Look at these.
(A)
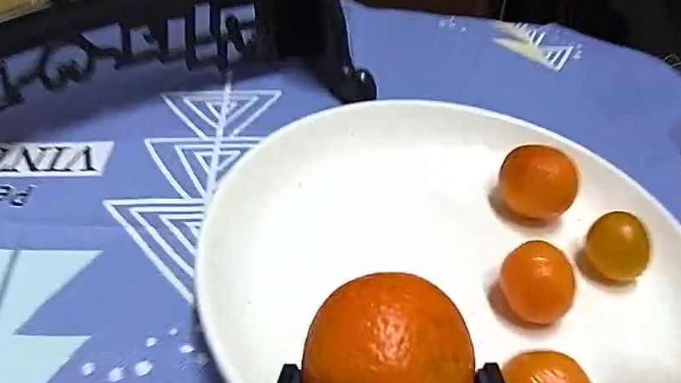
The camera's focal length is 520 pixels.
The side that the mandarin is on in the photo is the right.
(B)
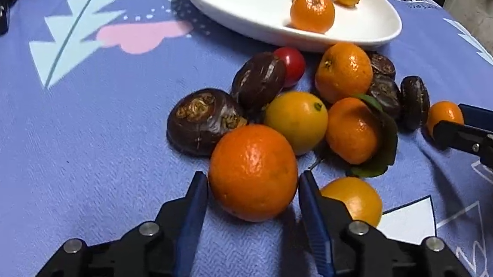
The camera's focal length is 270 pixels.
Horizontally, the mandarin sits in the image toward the right.
